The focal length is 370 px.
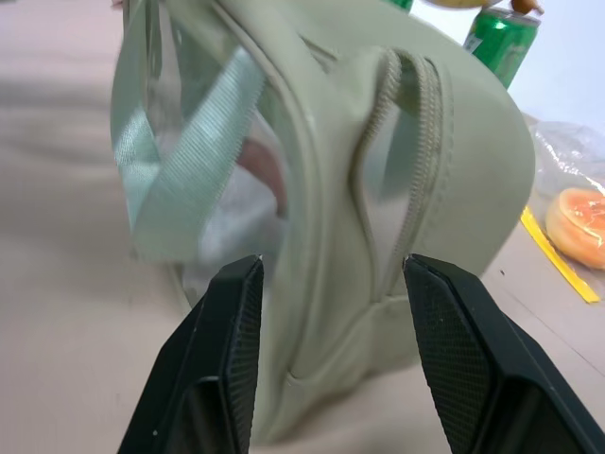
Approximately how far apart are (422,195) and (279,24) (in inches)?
2.64

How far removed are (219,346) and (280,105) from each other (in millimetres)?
67

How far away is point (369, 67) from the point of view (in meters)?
0.10

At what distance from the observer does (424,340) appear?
0.09 m

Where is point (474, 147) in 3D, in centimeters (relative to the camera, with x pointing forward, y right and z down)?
(10.7, 5.1, -2.3)

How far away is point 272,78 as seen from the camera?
0.10 metres

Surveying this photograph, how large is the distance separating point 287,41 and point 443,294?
0.08m

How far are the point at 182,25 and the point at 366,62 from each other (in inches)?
3.27

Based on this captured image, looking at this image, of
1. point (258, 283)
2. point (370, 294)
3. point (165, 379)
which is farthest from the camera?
point (370, 294)

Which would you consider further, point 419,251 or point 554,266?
point 554,266

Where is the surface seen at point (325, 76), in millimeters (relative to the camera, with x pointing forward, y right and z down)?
(104, 8, -42)

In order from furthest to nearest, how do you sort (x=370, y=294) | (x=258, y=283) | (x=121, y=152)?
(x=121, y=152) → (x=370, y=294) → (x=258, y=283)

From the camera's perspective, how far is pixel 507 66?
1.187 feet

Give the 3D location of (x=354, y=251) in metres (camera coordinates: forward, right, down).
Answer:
(0.111, 0.017, 0.007)

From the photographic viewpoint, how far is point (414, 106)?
0.330 feet

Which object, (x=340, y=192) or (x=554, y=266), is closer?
(x=340, y=192)

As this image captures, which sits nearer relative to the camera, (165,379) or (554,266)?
(165,379)

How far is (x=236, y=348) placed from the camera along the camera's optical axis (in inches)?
2.59

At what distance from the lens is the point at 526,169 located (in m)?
0.12

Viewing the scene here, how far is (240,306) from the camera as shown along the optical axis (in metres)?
0.07

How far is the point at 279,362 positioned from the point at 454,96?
0.10 m

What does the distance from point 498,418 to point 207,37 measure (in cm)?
13.8

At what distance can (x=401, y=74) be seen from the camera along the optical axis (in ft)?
0.33
